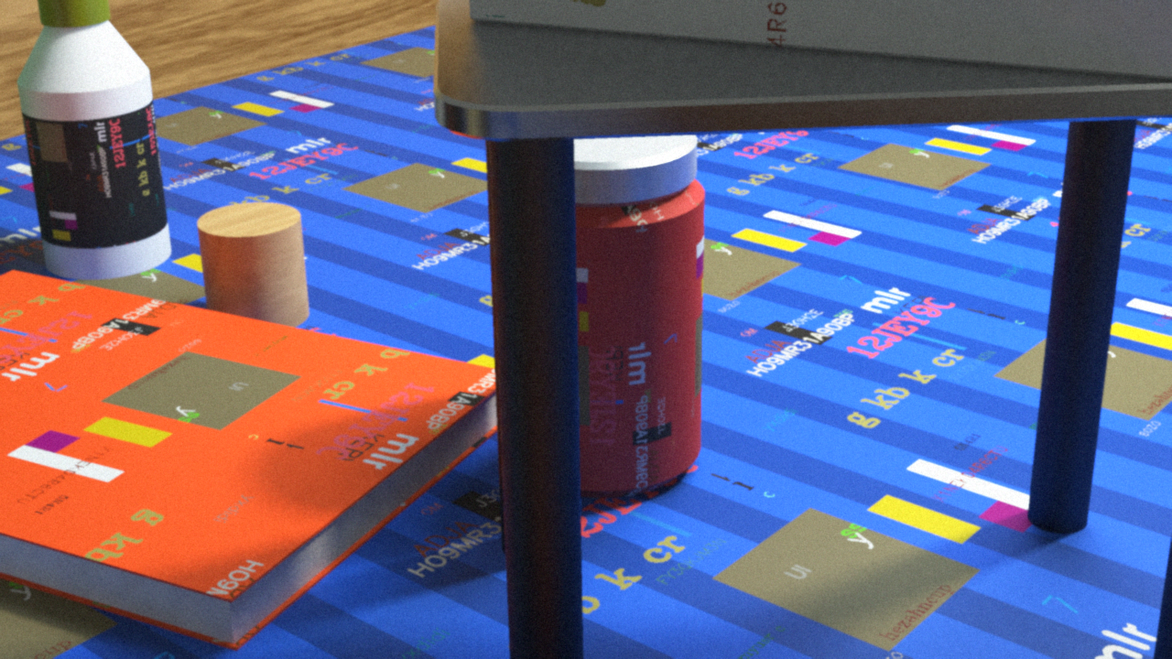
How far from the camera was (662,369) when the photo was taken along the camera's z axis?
541 millimetres

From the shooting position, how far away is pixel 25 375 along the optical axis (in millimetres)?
616

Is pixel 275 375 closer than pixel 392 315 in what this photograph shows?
Yes

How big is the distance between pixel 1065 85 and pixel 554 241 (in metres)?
0.118

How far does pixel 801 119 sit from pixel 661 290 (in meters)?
0.173

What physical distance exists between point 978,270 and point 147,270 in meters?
0.381

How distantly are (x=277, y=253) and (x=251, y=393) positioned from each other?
9.8 cm

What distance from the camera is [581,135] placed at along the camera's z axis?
1.176 feet

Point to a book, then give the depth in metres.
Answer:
[207,452], 0.557 metres

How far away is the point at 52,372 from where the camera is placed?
0.619 metres

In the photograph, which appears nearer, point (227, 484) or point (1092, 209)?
point (1092, 209)

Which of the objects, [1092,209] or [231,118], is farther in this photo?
[231,118]

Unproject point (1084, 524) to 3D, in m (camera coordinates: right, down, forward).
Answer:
(0.162, 0.064, 0.537)

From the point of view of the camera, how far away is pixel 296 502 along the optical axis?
1.723 feet

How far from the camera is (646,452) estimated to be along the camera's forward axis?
550mm

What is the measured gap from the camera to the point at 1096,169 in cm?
48.5

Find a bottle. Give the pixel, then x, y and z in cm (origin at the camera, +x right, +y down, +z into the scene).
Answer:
(92,146), at (-21.8, -8.1, 72.8)

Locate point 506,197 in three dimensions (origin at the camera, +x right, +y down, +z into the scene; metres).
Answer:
(-0.018, -0.030, 0.369)

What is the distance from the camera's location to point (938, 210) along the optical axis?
32.36 inches
